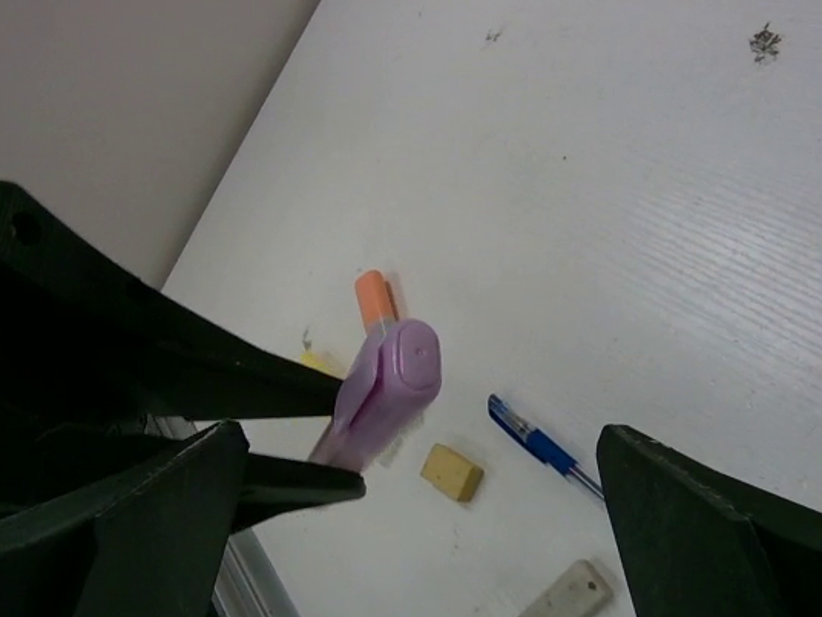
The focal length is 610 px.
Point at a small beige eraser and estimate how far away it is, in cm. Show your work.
Position in the image: (451, 471)
Edges: (426, 460), (477, 488)
Apparent size = sqrt((477 - 426)^2 + (488 - 460)^2) = 58 px
Physical size: about 3.5 cm
Depth = focal length * physical size / apparent size = 610 * 3.5 / 58 = 36.8 cm
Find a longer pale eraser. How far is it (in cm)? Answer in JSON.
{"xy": [558, 610], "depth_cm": 28.5}
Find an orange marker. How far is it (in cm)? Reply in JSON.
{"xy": [374, 298], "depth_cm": 42.2}
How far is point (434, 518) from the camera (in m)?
0.359
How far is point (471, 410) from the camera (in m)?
0.363
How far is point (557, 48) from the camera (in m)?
0.399
